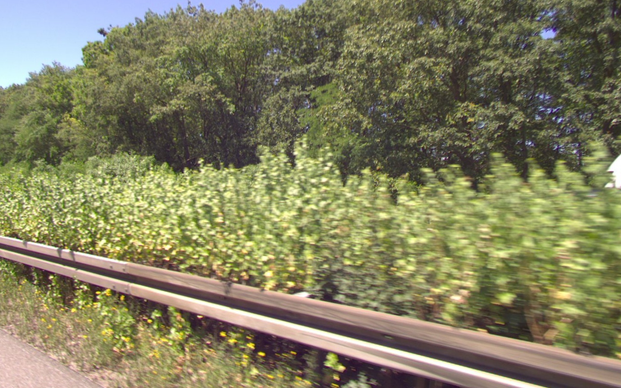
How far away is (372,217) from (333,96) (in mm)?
33579

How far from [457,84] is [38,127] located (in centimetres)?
5412

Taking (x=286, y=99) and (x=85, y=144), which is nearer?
(x=286, y=99)

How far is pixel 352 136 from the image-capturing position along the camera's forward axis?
3537 centimetres

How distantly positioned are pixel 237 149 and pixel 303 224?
5375 cm

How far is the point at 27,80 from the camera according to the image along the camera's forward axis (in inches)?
2882

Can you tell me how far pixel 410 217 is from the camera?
112 inches

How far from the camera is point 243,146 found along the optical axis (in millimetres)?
46053

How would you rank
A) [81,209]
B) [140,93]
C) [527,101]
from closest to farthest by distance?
[81,209] → [527,101] → [140,93]

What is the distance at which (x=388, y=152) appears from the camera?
3405 cm

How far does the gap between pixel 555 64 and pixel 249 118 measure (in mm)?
30947

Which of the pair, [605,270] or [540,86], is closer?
[605,270]

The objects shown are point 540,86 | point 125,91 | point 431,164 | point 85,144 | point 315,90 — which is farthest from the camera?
point 85,144

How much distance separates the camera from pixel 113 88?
4904 cm

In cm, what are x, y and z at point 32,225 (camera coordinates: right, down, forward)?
(-556, 63, 842)

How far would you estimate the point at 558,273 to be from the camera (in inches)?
89.2

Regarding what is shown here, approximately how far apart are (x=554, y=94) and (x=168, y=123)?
52499 mm

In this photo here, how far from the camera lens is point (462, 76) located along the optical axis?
108 ft

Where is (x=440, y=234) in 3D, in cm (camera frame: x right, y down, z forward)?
(81, 25, 294)

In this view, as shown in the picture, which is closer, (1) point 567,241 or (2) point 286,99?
(1) point 567,241

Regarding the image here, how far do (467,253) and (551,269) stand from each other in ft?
1.74

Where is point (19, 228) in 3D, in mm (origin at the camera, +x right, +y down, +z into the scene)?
(-5982, 705, 8659)

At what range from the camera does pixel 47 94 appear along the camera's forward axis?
73.3m
